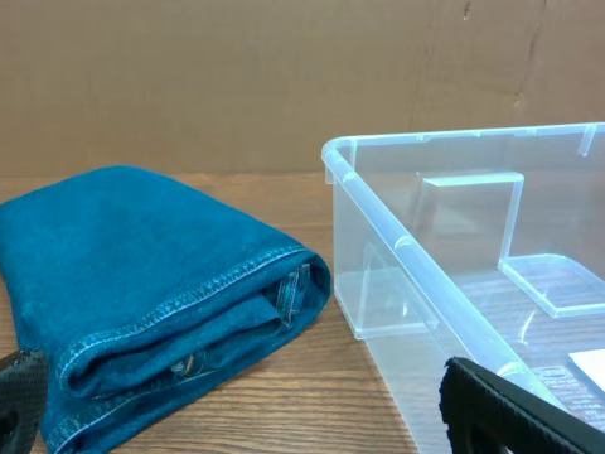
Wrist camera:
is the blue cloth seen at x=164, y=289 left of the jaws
Yes.
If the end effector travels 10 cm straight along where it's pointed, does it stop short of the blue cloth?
Yes.
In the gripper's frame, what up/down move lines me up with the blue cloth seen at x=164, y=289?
Down 9.1 cm.
